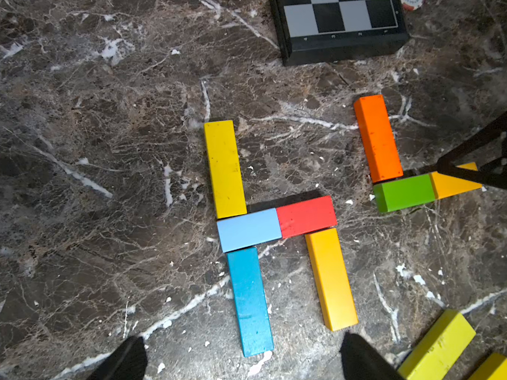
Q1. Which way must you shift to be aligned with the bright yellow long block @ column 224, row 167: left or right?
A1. left

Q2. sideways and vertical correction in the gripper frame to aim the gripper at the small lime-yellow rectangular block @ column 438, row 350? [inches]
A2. 8.0 to the right and 6.1 down

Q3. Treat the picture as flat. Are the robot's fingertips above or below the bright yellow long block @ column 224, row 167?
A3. below

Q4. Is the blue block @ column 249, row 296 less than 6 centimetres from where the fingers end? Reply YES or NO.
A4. NO

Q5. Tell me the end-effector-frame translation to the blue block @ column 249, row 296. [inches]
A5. 0.4 to the right, 3.6 down and 4.4 forward

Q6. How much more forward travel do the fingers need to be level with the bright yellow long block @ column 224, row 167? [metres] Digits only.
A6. 0.173

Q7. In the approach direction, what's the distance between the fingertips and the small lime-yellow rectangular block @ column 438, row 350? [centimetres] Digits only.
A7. 10.3

